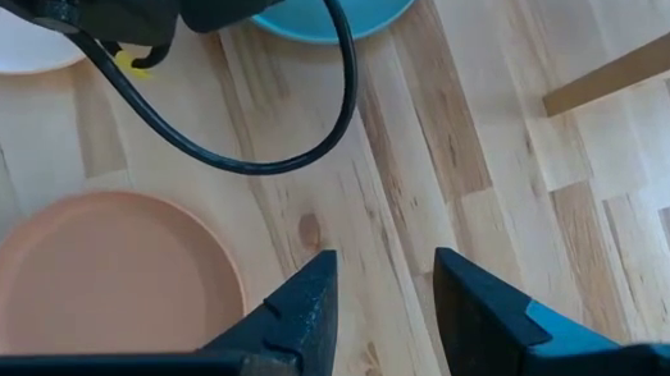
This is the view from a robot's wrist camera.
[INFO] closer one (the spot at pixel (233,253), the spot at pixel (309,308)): the spot at pixel (309,308)
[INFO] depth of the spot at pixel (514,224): 33.5 cm
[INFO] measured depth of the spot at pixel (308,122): 33.0 cm
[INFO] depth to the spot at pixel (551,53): 34.7 cm
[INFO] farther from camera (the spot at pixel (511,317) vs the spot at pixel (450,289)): the spot at pixel (450,289)
